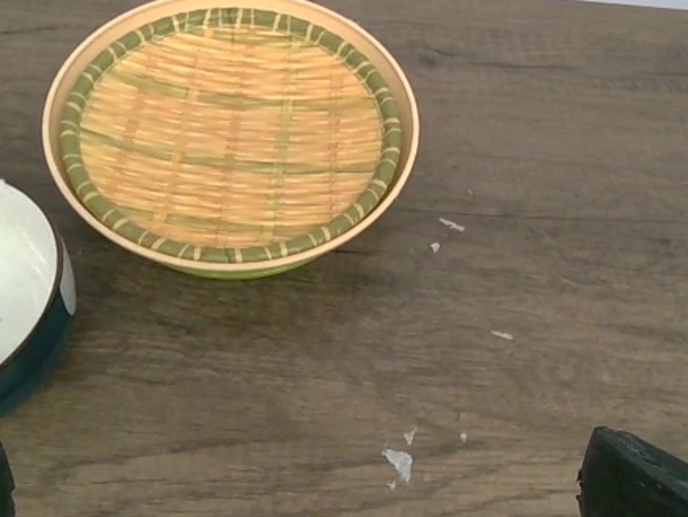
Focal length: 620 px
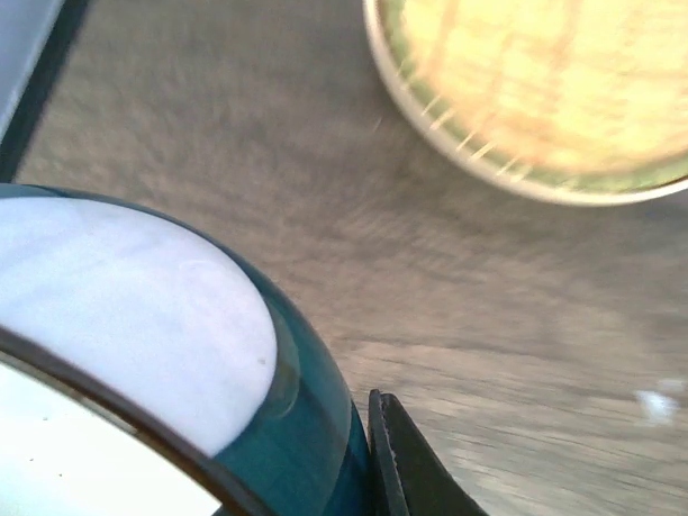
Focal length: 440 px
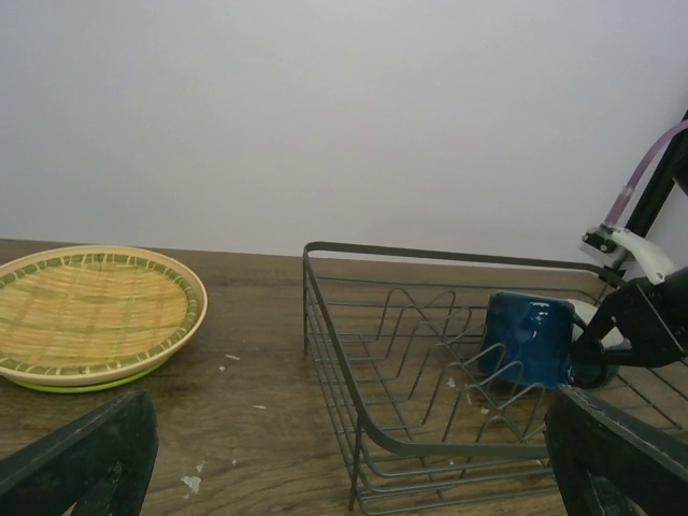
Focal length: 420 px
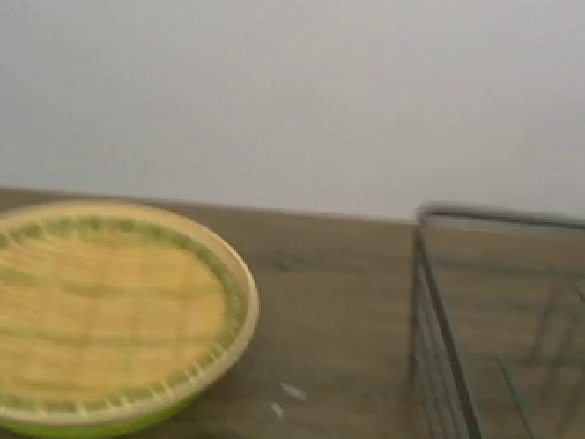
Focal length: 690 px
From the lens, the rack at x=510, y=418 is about 429 millimetres away.
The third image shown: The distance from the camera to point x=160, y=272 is 449 millimetres.
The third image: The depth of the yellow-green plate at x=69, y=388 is 332 millimetres.
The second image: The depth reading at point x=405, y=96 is 191 millimetres.
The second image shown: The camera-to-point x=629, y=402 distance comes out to 207 millimetres.
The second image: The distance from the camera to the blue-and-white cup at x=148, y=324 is 64 millimetres.
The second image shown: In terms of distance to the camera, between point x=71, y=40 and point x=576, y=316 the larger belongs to point x=71, y=40.
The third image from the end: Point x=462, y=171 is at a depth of 228 millimetres.
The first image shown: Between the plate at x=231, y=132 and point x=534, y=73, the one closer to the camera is the plate at x=231, y=132.
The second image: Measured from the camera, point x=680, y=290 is 213 millimetres away.
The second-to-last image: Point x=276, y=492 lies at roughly 303 millimetres from the camera.
